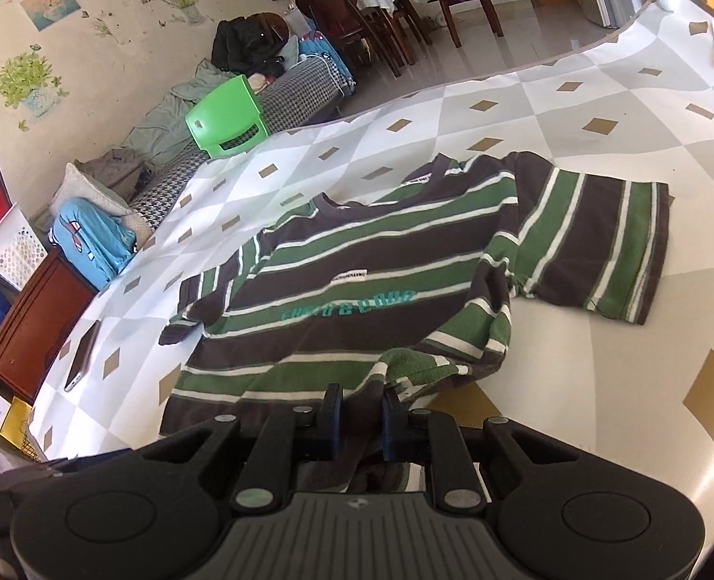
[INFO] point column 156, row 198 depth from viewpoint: 944 millimetres
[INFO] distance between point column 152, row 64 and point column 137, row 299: 1727 millimetres
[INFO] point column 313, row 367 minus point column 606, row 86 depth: -122 millimetres
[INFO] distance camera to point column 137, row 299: 584 millimetres
